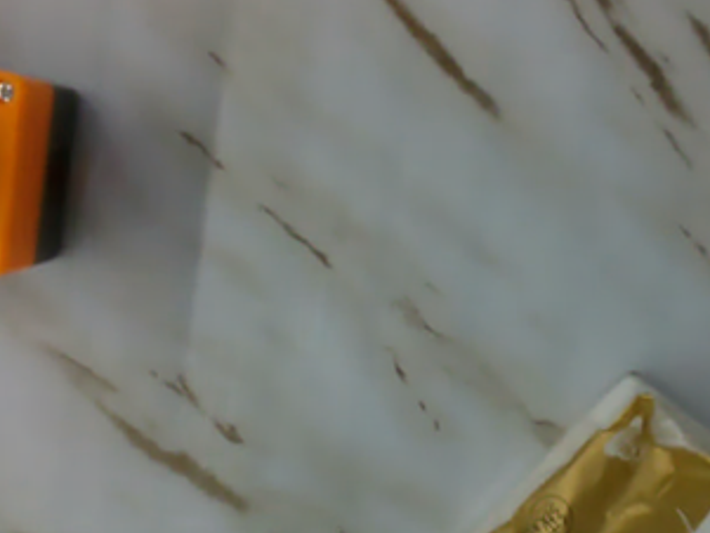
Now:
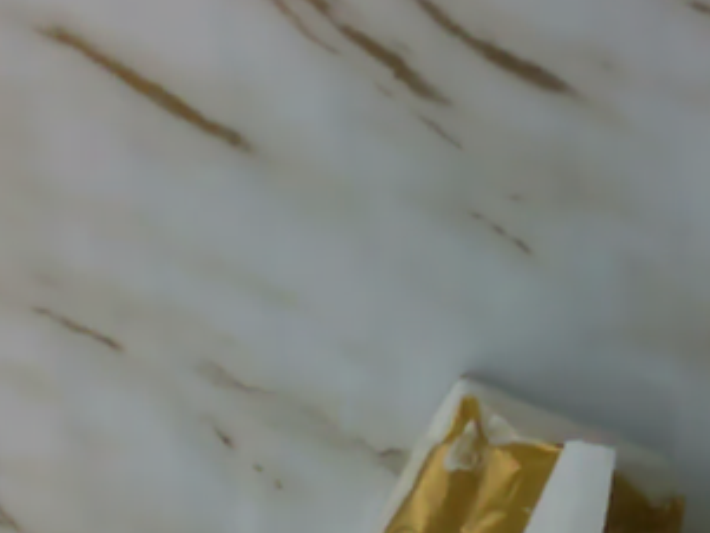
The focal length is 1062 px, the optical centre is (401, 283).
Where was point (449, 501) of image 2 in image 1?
[602, 483]
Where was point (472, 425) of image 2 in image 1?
[639, 421]
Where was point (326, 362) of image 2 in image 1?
[512, 327]
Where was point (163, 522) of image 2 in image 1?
[325, 430]
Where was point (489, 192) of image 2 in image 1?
[704, 214]
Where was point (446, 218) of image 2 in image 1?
[658, 227]
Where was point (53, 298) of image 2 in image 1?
[282, 202]
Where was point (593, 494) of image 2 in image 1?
out of view
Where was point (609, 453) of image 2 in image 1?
out of view
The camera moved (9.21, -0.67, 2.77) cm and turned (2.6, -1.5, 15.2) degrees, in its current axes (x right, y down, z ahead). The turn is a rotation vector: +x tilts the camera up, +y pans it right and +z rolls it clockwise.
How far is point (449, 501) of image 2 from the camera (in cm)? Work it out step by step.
In image 1: (602, 483)
Lens distortion: small
With the camera's turn undone = (602, 483) rotated by (-2.6, 1.5, -15.2) degrees = (685, 470)
Shift in x = 685 − 449 = 236 px
Pixels from centre = 685 − 401 = 284 px
Depth = (focal length × move right − pixels from centre × move ahead) / shift = (1062 × 9.21 − 284 × 2.77) / 236 = (9781.02 − 786.68) / 236 = 8994.34 / 236 = 38.1 cm
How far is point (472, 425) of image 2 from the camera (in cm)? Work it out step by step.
In image 1: (639, 421)
Lens distortion: small
With the camera's turn undone = (639, 421) rotated by (-2.6, 1.5, -15.2) degrees = (704, 399)
Shift in x = 704 − 472 = 232 px
Pixels from centre = 704 − 401 = 303 px
Depth = (focal length × move right − pixels from centre × move ahead) / shift = (1062 × 9.21 − 303 × 2.77) / 232 = (9781.02 − 839.31) / 232 = 8941.71 / 232 = 38.5 cm
